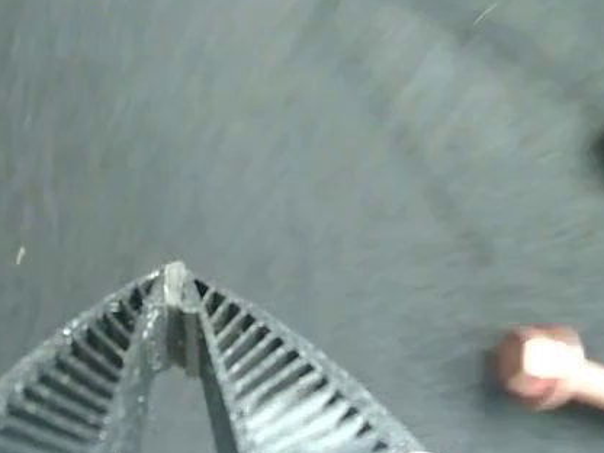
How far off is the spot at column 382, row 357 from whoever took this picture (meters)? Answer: It's about 0.171 m away.
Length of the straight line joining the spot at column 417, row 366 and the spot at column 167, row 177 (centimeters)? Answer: roughly 8.4 cm
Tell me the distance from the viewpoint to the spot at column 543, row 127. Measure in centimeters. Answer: About 20.2 cm.
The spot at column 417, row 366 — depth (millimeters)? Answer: Roughly 171 mm from the viewpoint.
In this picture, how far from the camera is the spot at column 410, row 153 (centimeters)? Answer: Roughly 19.3 cm.
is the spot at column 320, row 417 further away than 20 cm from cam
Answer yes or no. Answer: no
